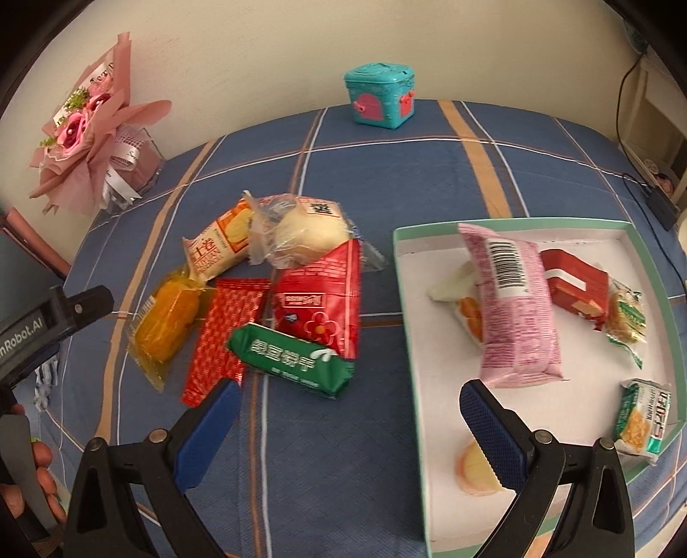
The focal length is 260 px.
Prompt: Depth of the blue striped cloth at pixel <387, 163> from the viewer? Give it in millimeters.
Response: That's 260 mm.

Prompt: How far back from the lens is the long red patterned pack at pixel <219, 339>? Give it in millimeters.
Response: Close to 196 mm.

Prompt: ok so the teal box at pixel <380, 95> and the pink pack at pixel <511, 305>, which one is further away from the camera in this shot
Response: The teal box is deeper.

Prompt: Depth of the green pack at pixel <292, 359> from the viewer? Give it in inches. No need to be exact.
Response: Its depth is about 6 in.

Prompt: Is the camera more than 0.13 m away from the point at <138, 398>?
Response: yes

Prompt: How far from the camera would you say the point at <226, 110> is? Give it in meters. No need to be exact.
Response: 0.38 m from the camera.

